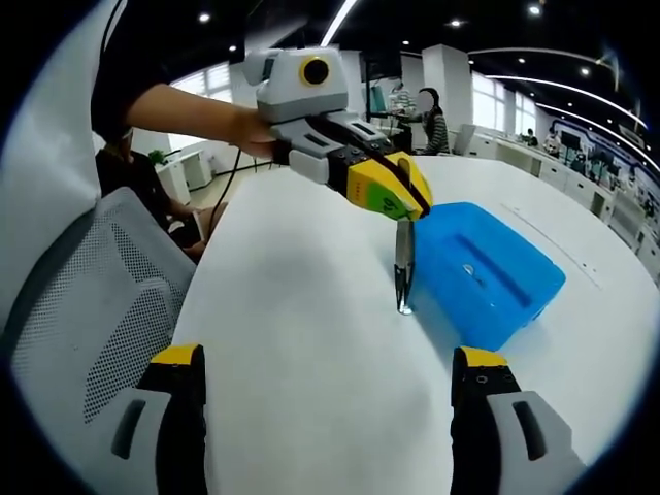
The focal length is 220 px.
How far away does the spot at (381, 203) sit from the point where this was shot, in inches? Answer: Depth: 5.0 inches.
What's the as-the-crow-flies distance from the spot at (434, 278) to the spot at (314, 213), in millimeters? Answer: The distance is about 228 millimeters.
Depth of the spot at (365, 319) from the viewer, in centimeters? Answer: The camera is 18.1 centimeters from the spot at (365, 319).
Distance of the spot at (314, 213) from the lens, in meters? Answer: The camera is 0.355 meters from the spot at (314, 213).
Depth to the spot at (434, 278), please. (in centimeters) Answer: Its depth is about 18.5 centimeters.
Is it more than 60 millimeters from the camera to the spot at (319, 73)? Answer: Yes
